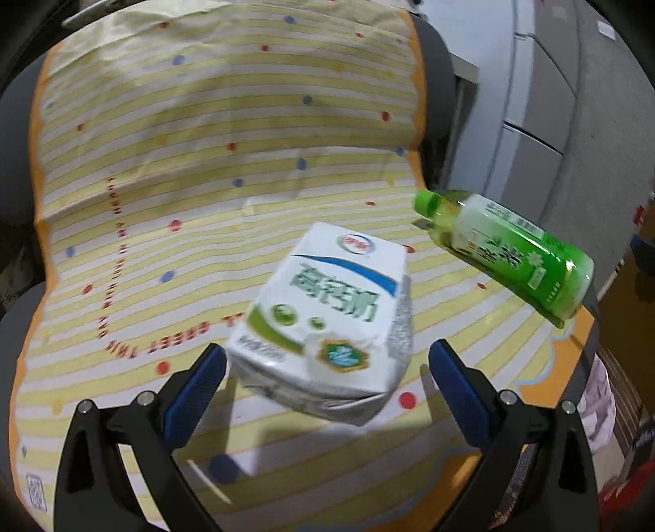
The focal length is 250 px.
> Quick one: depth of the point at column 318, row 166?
Around 30.5 cm.
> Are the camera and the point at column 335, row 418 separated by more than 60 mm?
yes
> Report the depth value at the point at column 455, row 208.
Approximately 22.2 cm.
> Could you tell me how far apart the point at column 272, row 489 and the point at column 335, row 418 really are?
I'd say 4.8 cm.
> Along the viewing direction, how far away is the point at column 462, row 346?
About 14.7 cm.
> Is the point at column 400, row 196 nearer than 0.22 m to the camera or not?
no
